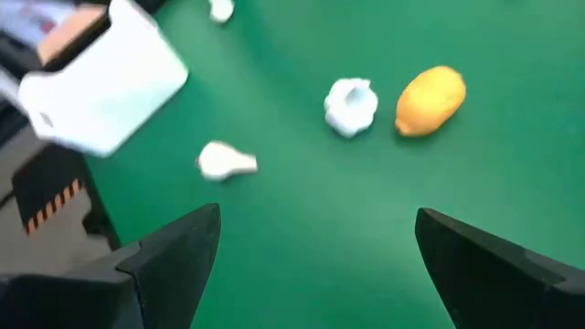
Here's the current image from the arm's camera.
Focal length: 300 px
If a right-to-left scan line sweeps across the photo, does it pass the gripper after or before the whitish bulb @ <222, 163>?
before

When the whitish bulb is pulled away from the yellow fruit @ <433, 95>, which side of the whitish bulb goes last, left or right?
right

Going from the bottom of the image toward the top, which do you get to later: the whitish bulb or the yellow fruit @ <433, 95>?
the yellow fruit

